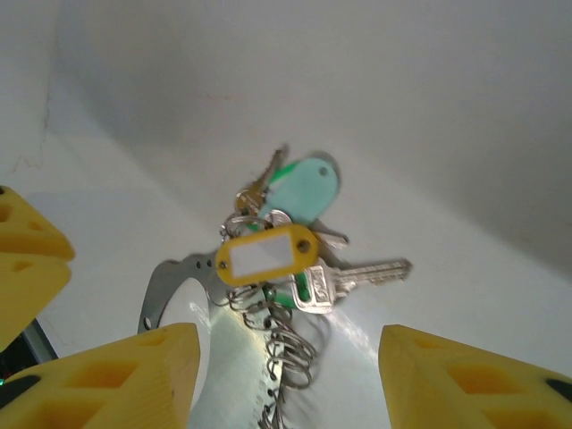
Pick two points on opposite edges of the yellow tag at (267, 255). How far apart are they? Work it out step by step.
Real size ≈ 2.1 cm
Opposite edges: (261, 232), (273, 278)
Size in the image = √((273 − 261)² + (278 − 232)²) = 48 px
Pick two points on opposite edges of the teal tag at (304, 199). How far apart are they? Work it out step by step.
Real size ≈ 2.4 cm
Opposite edges: (283, 179), (319, 214)
Size in the image = √((319 − 283)² + (214 − 179)²) = 50 px
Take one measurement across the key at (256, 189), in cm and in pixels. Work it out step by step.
Real size ≈ 4.1 cm
Opposite edges: (241, 213), (284, 145)
Size in the image = √((284 − 241)² + (213 − 145)²) = 80 px
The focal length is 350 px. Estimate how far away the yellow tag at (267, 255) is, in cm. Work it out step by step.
Distance from the camera = focal length × real size / size in the image = 350 × 2.1 / 48 = 15.3 cm
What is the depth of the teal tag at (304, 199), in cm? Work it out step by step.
Distance from the camera = focal length × real size / size in the image = 350 × 2.4 / 50 = 16.8 cm
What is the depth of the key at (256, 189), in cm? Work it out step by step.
Distance from the camera = focal length × real size / size in the image = 350 × 4.1 / 80 = 17.9 cm
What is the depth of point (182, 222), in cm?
20.9
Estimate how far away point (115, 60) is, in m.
0.233
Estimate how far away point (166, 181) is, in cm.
21.4
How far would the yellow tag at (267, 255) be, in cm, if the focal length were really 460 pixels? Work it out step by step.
Distance from the camera = focal length × real size / size in the image = 460 × 2.1 / 48 = 20.1 cm
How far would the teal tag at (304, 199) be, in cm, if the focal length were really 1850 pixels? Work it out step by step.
Distance from the camera = focal length × real size / size in the image = 1850 × 2.4 / 50 = 88.8 cm
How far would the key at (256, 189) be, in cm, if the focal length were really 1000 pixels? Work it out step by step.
Distance from the camera = focal length × real size / size in the image = 1000 × 4.1 / 80 = 51.2 cm
